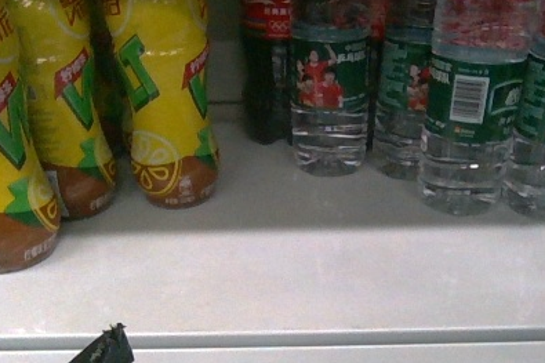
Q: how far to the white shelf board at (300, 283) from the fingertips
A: Estimated at 25.1 centimetres.
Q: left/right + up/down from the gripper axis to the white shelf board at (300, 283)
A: It's 1.0 centimetres left and 13.9 centimetres down in the gripper's frame.
